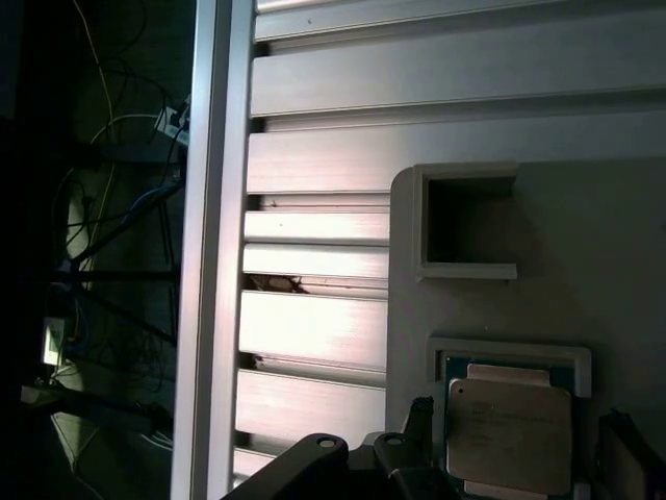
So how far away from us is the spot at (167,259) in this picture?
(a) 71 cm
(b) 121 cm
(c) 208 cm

(b)

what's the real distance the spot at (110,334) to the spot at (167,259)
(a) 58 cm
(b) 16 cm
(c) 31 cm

(c)

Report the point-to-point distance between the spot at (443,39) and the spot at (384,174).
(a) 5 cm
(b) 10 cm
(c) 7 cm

(c)

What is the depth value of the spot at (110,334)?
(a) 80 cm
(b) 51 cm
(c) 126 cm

(c)

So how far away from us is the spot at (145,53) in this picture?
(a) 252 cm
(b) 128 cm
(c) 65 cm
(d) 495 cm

(b)

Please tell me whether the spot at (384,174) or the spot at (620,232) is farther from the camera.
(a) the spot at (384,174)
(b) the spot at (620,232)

(a)

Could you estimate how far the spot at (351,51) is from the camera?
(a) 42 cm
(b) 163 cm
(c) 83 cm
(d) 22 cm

(d)

